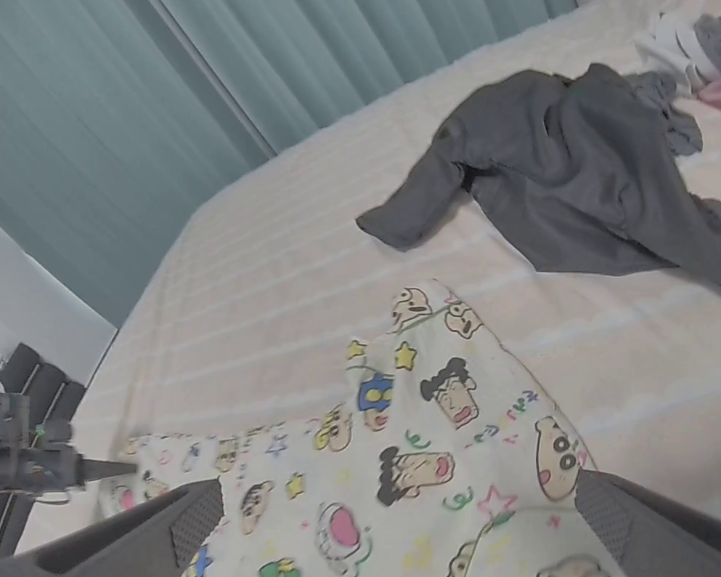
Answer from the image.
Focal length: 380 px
Depth of point (x=228, y=546) from the viewer? Answer in a sentence.
From where the picture was taken, point (x=228, y=546) is about 0.299 m away.
So how far away from us is point (x=487, y=382) in this picture? Answer in a sentence.
The distance from the camera to point (x=487, y=382) comes out to 0.268 m.
In this picture, how far from the camera is point (x=617, y=466)? Tell me briefly.
From the lens, point (x=617, y=466) is about 0.186 m away.
what is distance of point (x=447, y=447) to the camera
Tell me briefly.
The z-distance from the camera to point (x=447, y=447) is 0.253 m.
How much depth separates point (x=680, y=497) from point (x=327, y=439)? Answer in a sentence.
Measured from the camera, point (x=327, y=439) sits behind point (x=680, y=497) by 0.165 m.
Is the separation between point (x=311, y=154) and the camera under 0.6 m?
no
